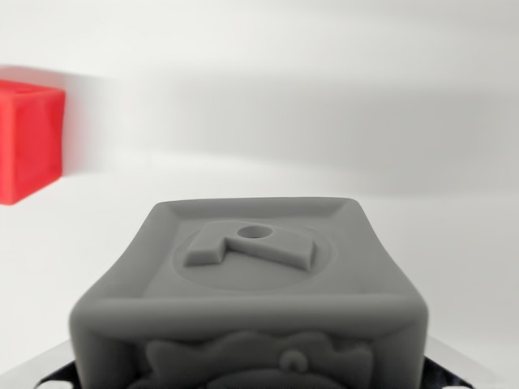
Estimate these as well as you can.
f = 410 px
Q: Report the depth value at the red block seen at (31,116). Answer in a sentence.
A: Relative to the camera, the red block seen at (31,116) sits at a depth of 20.7 centimetres.
